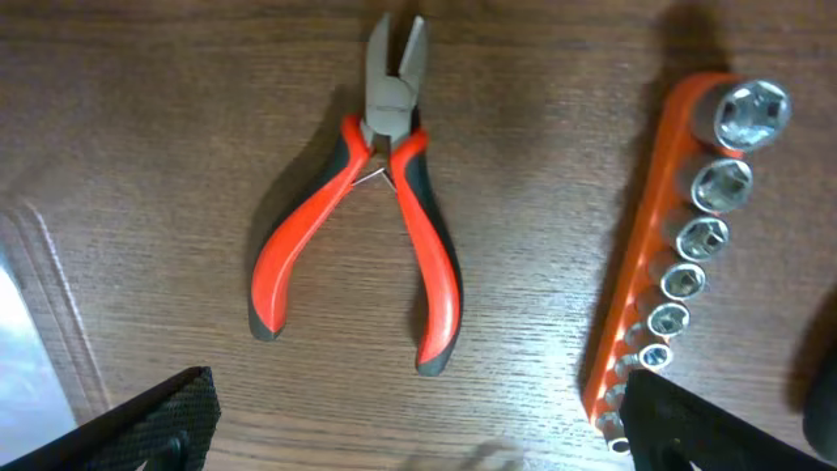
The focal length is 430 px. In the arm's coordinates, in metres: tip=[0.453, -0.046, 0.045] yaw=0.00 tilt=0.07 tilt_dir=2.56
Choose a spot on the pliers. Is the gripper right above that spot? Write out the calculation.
Pliers: pixel (387, 122)
Where the gripper would land: (422, 297)
Offset right in the picture ≈ -0.010 m
Offset up in the picture ≈ 0.053 m
Picture right, in the arm's axes = (cos(yaw), sin(yaw)) = (cos(0.00), sin(0.00)) = (1.000, 0.000)
Picture up, in the arm's axes = (-sin(yaw), cos(yaw)) = (0.000, 1.000)
Move = offset right × picture right + offset up × picture up = -0.010 × (1.000, 0.000) + 0.053 × (0.000, 1.000) = (-0.010, 0.053) m
Target = tip + move = (0.453, -0.046) + (-0.010, 0.053) = (0.443, 0.007) m
Distance to move = √((-0.010)² + 0.053²) = 0.054 m
Lined up (within 0.02 m)? 0.054 ≥ 0.02, so no
